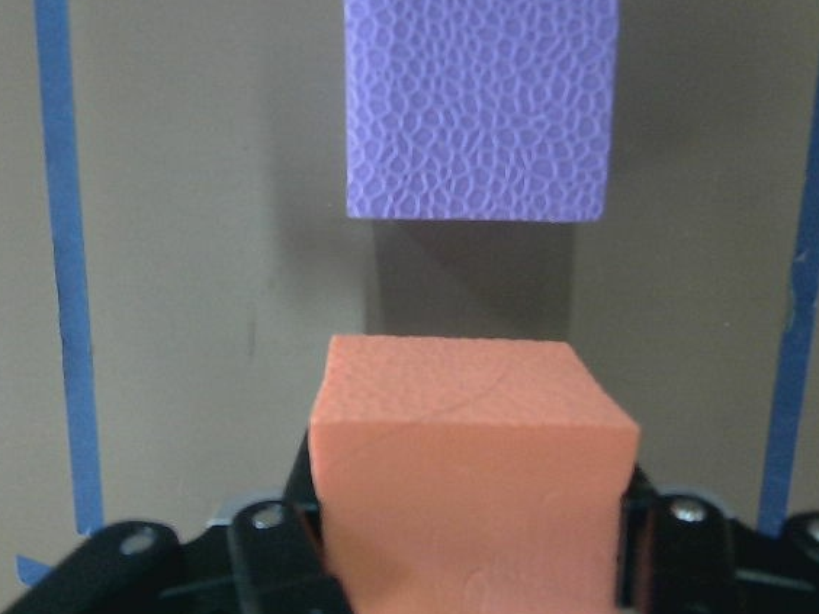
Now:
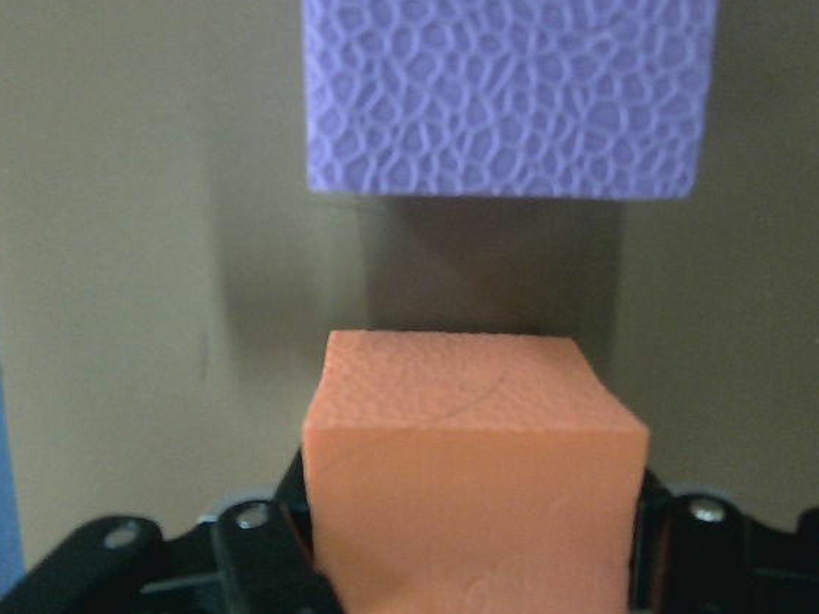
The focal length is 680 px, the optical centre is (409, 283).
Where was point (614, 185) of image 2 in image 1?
[550, 212]
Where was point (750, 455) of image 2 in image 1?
[675, 419]
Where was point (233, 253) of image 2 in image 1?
[276, 259]
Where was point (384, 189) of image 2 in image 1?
[397, 215]
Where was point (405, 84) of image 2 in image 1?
[412, 148]
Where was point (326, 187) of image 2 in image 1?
[358, 215]
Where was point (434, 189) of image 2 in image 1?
[431, 215]
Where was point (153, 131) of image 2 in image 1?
[217, 166]
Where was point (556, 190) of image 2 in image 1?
[512, 216]
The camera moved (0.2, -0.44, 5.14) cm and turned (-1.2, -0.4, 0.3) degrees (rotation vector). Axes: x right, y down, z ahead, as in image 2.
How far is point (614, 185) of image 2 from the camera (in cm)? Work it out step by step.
In image 1: (550, 212)
Lens distortion: small
Corrected for the turn = (550, 212) rotated by (1.2, 0.4, -0.3) degrees = (555, 197)
Parallax in x = 555 - 614 = -59 px
Pixels from centre = 555 - 409 = 146 px
Depth = (focal length * move right - pixels from centre * move ahead) / parallax = (680 * 0.2 - 146 * 5.14) / (-59) = (136 - 750.44) / (-59) = -614.44 / (-59) = 10.4 cm
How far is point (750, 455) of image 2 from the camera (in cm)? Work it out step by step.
In image 1: (675, 419)
Lens distortion: small
Corrected for the turn = (675, 419) rotated by (1.2, 0.4, -0.3) degrees = (680, 403)
Parallax in x = 680 - 750 = -70 px
Pixels from centre = 680 - 409 = 271 px
Depth = (focal length * move right - pixels from centre * move ahead) / parallax = (680 * 0.2 - 271 * 5.14) / (-70) = (136 - 1392.94) / (-70) = -1256.94 / (-70) = 18.0 cm
